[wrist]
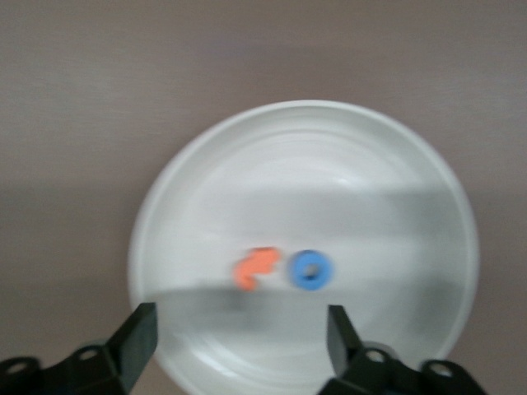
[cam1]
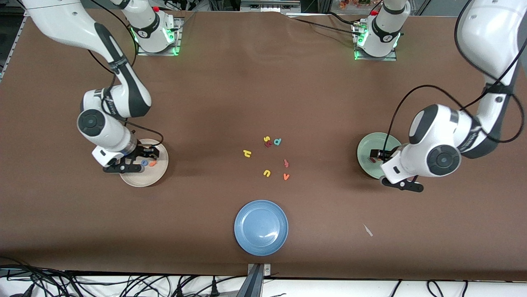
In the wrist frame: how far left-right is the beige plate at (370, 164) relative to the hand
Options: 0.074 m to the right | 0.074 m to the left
0.074 m to the right
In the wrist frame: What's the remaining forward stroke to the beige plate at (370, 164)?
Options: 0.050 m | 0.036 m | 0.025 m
0.036 m
